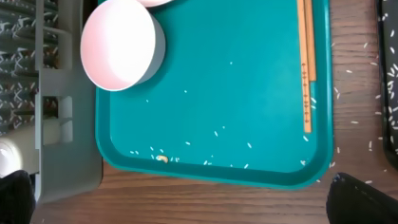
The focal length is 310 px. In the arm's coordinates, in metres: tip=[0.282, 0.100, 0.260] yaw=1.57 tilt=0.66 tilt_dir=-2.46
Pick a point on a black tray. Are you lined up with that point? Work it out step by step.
Black tray: at (395, 48)
Where the gripper would land, going straight down: (287, 124)
Gap right in the picture ≈ 0.101 m
Gap up in the picture ≈ 0.075 m
Picture right, in the arm's axes = (cos(yaw), sin(yaw)) = (cos(1.57), sin(1.57)) = (0.001, 1.000)
Picture up, in the arm's axes = (-sin(yaw), cos(yaw)) = (-1.000, 0.001)
Move = gap right * picture right + gap up * picture up = 0.101 * (0.001, 1.000) + 0.075 * (-1.000, 0.001) = (-0.075, 0.101) m
Target = tip + move = (0.282, 0.100) + (-0.075, 0.101) = (0.207, 0.201) m
Length of the move = sqrt((-0.075)^2 + 0.101^2) = 0.126 m
Lined up (within 0.02 m)? 0.126 >= 0.02, so no
